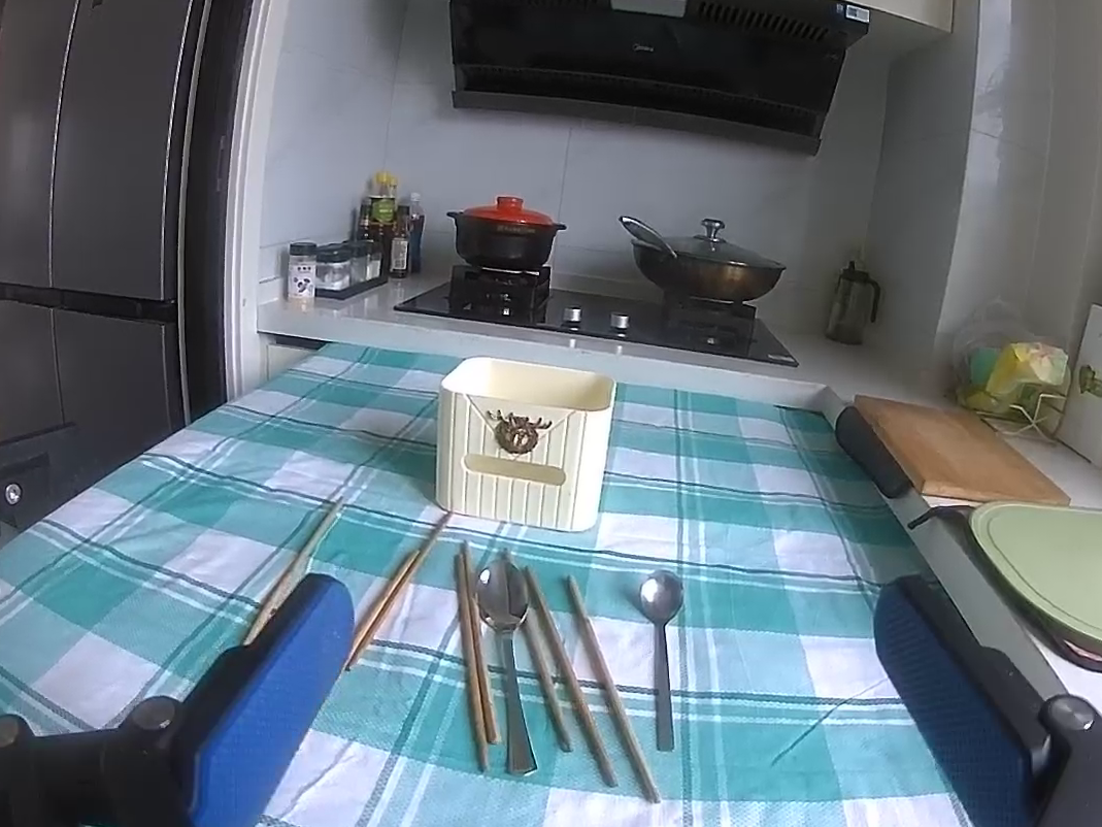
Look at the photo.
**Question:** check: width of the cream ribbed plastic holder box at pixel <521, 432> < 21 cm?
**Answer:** Yes.

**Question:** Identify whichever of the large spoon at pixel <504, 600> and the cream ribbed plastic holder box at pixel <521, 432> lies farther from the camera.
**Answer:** The cream ribbed plastic holder box is the farther one.

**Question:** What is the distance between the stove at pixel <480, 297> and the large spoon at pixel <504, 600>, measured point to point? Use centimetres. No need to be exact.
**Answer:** About 88 cm.

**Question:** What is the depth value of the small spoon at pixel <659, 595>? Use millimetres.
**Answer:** I'd estimate 488 mm.

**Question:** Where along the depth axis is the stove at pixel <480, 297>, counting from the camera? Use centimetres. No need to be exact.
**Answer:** I'd estimate 125 cm.

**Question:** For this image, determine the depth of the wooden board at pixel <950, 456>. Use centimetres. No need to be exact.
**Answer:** Estimated at 70 cm.

